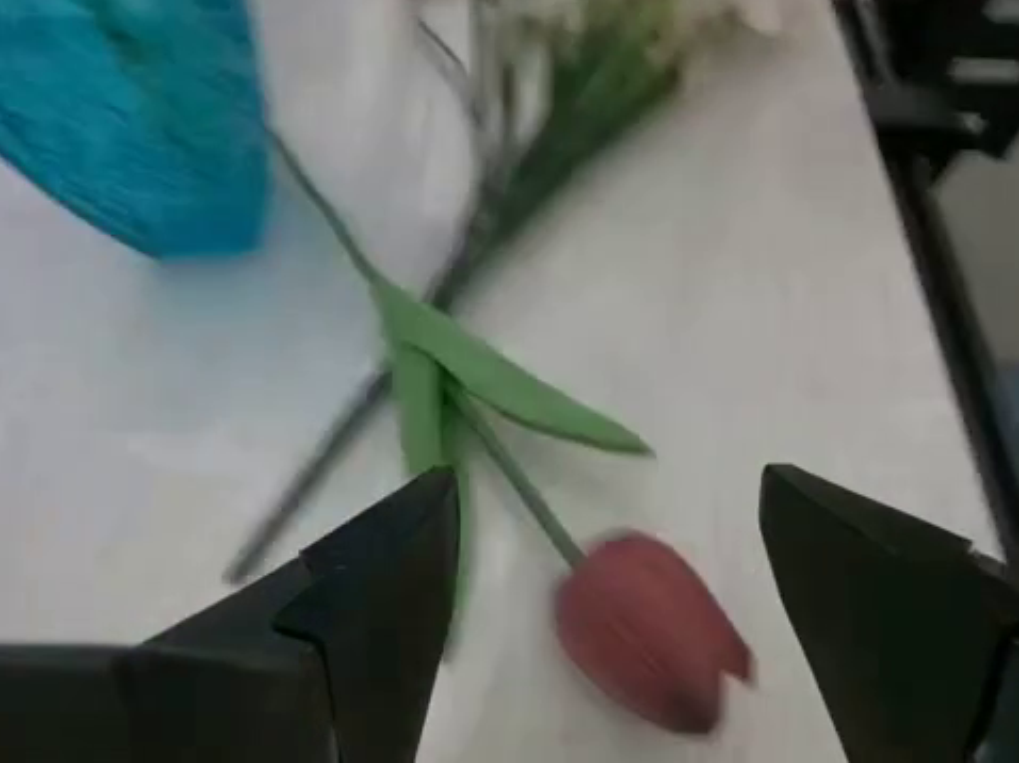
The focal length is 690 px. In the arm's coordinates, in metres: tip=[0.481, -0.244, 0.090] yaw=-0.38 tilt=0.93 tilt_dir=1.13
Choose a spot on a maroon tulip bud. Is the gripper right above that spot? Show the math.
Maroon tulip bud: at (649, 631)
Going straight down, the gripper lands at: (574, 596)
Offset right in the image ≈ 0.015 m
Offset up in the image ≈ -0.009 m
Image right, in the arm's axes = (cos(yaw), sin(yaw)) = (cos(-0.38), sin(-0.38)) = (0.929, -0.371)
Image up, in the arm's axes = (-sin(yaw), cos(yaw)) = (0.371, 0.929)
Move = offset right × image right + offset up × image up = 0.015 × (0.929, -0.371) + (-0.009) × (0.371, 0.929) = (0.011, -0.014) m
New position = tip + move = (0.481, -0.244) + (0.011, -0.014) = (0.492, -0.258) m
Length of the move = √(0.011² + (-0.014)²) = 0.018 m
Lined up (within 0.02 m)? 0.018 < 0.02, so yes
